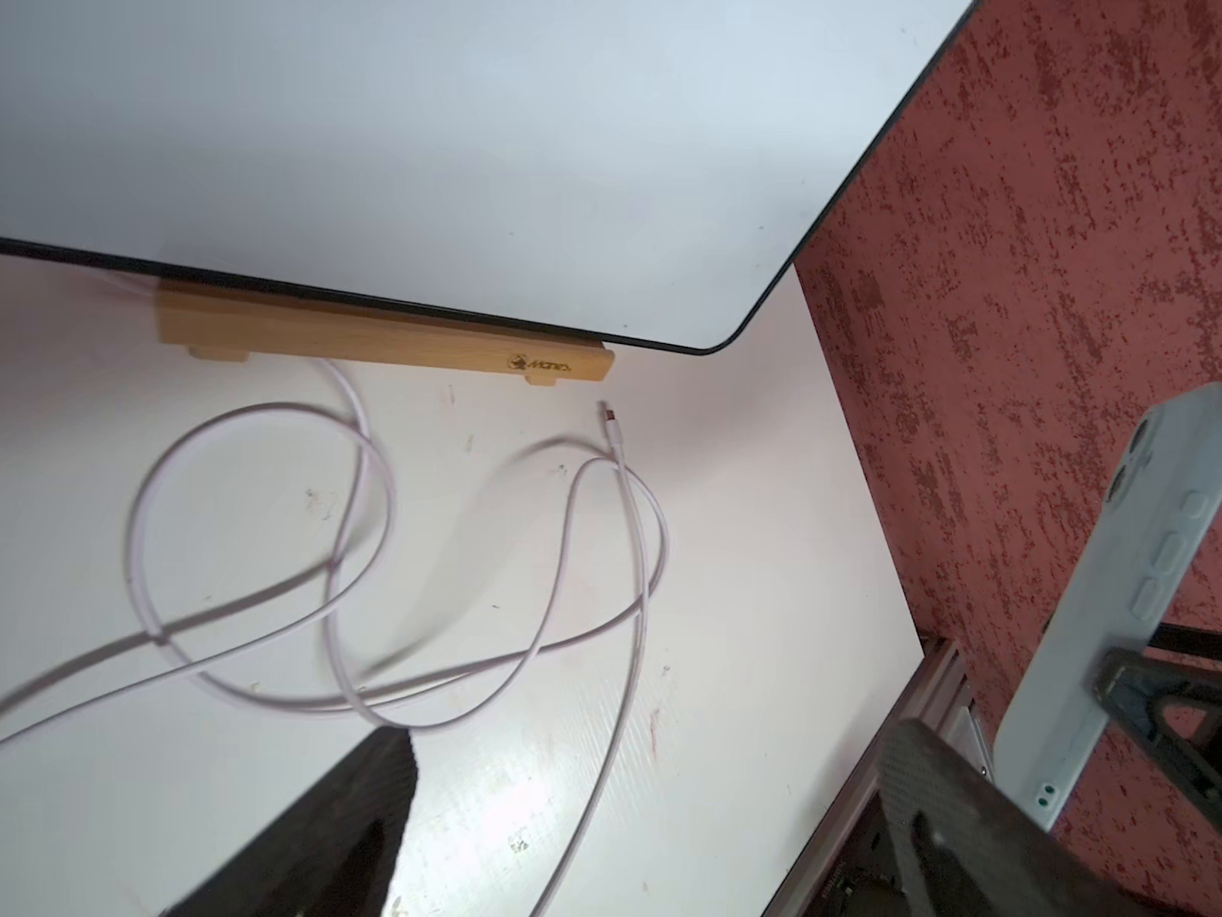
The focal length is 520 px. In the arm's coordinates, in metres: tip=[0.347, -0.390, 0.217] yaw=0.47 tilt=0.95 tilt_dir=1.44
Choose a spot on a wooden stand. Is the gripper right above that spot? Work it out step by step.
Wooden stand: pixel (222, 322)
Spot straight below the gripper: (388, 659)
Offset right in the image ≈ -0.082 m
Offset up in the image ≈ 0.117 m
Image right, in the arm's axes = (cos(yaw), sin(yaw)) = (cos(0.47), sin(0.47)) = (0.892, 0.453)
Image up, in the arm's axes = (-sin(yaw), cos(yaw)) = (-0.453, 0.892)
Move = offset right × image right + offset up × image up = -0.082 × (0.892, 0.453) + 0.117 × (-0.453, 0.892) = (-0.126, 0.067) m
Target = tip + move = (0.347, -0.390) + (-0.126, 0.067) = (0.221, -0.323) m
Length of the move = √((-0.126)² + 0.067²) = 0.143 m
Lined up (within 0.02 m)? 0.143 ≥ 0.02, so no
